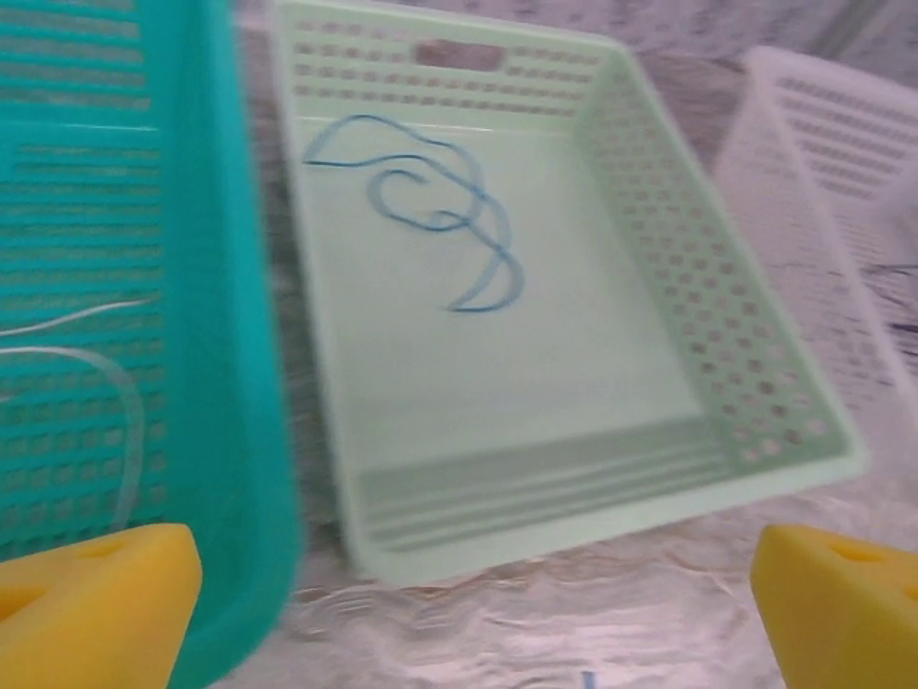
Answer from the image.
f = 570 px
Prompt: Right or left — which way should the gripper go to line up with the teal basket at pixel (129,204)?
Response: left

Prompt: Is the pale green basket at pixel (646,394) within 40 cm of the gripper's fingertips, taking the shortest straight path? Answer yes or no.
Response: yes

Prompt: To reach the pale green basket at pixel (646,394) in this image, which way should the teal basket at pixel (129,204) go vertically?
Response: down

